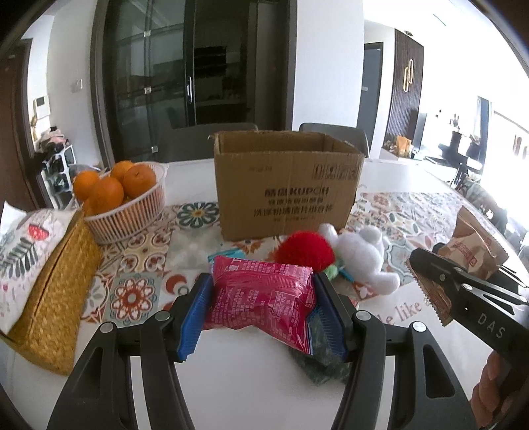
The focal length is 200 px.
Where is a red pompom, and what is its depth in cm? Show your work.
Pixel: (304, 248)
Endpoints: (281, 243), (335, 257)
Size in pixels = √((335 - 281)² + (257 - 243)²) = 56 px
Real size ≈ 7.2 cm
Depth = focal length · real size / size in pixels = 200 · 7.2 / 56 = 25.7 cm
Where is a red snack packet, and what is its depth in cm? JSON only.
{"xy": [272, 297], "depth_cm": 9.3}
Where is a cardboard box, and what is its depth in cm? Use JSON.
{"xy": [281, 182], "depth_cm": 28.6}
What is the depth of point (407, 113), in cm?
210.6
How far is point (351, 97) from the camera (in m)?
1.314
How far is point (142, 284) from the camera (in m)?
0.261
